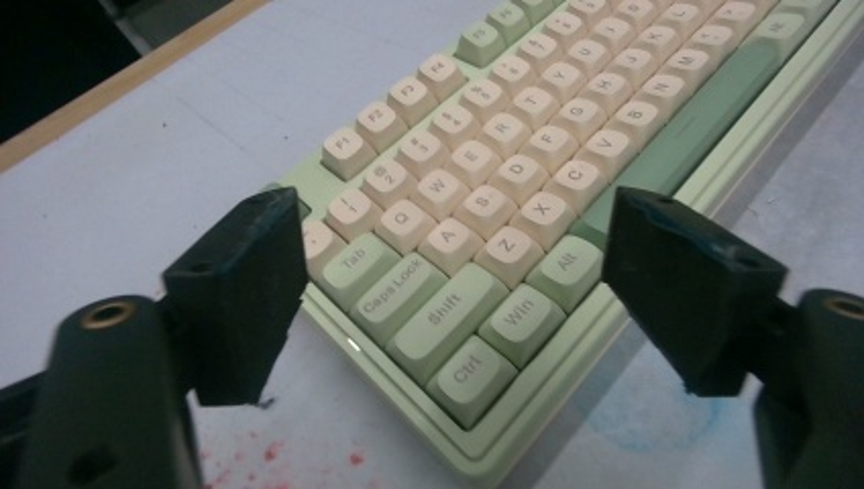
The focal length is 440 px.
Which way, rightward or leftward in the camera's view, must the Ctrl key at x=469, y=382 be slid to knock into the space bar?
rightward

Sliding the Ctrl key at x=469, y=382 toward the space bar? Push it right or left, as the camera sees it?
right

